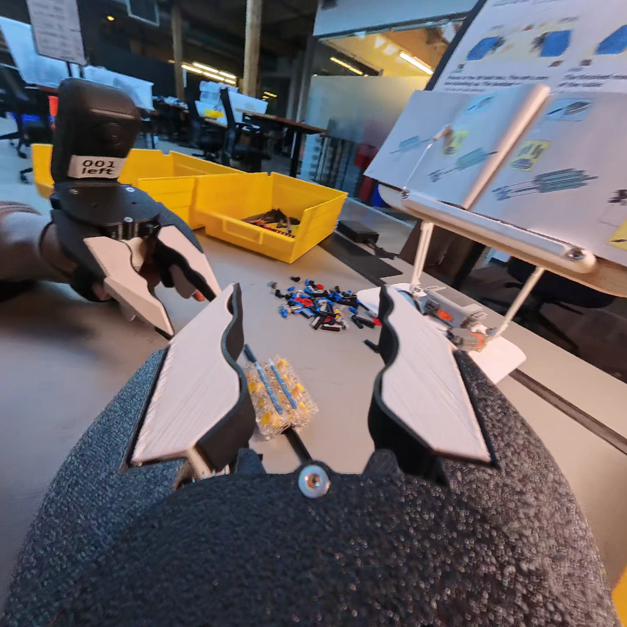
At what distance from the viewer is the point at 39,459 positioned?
167 mm

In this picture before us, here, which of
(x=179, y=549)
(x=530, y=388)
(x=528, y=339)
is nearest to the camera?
(x=179, y=549)

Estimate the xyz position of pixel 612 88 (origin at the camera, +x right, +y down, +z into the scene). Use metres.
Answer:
(0.271, -0.204, 0.239)

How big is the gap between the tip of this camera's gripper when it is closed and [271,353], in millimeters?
154

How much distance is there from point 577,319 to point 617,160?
117.62 inches

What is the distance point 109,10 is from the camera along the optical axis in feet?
16.079

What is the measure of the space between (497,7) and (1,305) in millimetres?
649

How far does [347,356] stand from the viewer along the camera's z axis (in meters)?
0.308

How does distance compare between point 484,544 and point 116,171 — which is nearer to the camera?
point 484,544

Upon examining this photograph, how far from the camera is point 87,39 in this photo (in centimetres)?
471.9

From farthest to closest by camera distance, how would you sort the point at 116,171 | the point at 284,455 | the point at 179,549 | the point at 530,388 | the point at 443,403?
1. the point at 530,388
2. the point at 116,171
3. the point at 284,455
4. the point at 443,403
5. the point at 179,549

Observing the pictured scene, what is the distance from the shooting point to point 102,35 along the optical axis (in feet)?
16.240

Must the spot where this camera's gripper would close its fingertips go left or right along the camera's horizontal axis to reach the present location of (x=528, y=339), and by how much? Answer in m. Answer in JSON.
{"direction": "right", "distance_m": 0.353}

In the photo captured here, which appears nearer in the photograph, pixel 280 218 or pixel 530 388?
pixel 530 388

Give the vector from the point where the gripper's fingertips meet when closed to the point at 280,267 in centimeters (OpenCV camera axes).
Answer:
(-6.0, -6.8, 31.8)

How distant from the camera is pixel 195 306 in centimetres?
33.0

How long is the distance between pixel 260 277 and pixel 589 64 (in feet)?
1.407

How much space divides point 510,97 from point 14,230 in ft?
1.661

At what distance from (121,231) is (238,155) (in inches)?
140.95

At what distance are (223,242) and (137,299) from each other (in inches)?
13.12

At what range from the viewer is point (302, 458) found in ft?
0.660

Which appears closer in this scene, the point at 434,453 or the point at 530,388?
the point at 434,453

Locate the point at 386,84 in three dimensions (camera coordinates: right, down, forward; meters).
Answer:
(1.174, -3.703, 4.252)

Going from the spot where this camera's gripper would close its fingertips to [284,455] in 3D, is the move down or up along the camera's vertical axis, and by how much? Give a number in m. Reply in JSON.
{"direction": "down", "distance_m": 0.123}

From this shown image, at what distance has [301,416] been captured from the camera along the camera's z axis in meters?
0.212

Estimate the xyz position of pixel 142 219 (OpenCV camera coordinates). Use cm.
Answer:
(-15.6, -8.5, 23.9)

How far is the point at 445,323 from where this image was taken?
1.291 ft
